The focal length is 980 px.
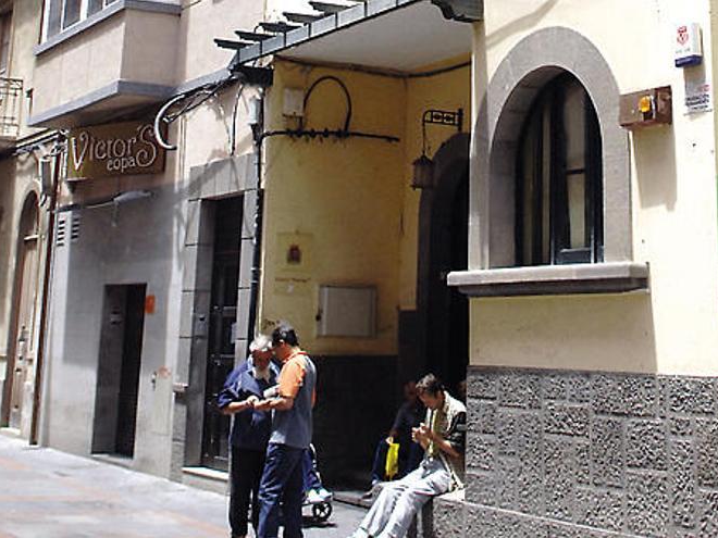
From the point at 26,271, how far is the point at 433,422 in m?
10.8

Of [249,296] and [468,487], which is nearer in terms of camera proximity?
[468,487]

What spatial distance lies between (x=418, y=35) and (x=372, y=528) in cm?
479

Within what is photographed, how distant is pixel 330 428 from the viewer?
416 inches

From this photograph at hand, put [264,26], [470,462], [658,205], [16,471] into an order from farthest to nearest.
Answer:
[16,471]
[264,26]
[470,462]
[658,205]

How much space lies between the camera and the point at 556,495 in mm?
6889

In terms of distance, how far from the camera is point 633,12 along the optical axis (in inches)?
264

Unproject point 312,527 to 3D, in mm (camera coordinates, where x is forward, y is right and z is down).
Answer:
(9053, -428, 2395)

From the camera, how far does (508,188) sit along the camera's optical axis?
7638 mm

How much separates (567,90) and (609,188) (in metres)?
1.06

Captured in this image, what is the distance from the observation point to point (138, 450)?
1254cm

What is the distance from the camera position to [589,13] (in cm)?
700

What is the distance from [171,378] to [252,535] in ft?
12.7

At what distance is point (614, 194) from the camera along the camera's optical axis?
6.66 metres

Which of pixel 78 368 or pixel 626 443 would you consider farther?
pixel 78 368

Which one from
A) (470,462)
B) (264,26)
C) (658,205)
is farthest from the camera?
(264,26)

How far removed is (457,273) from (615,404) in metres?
1.72

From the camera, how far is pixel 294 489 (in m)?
7.53

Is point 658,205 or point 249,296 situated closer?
point 658,205

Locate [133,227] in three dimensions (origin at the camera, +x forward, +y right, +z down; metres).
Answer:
(13.34, -3.10, -0.57)

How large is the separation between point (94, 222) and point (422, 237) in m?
5.82

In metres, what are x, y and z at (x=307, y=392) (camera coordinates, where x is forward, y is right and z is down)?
(7.59, -0.40, 0.96)

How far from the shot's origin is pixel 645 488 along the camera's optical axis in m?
6.30
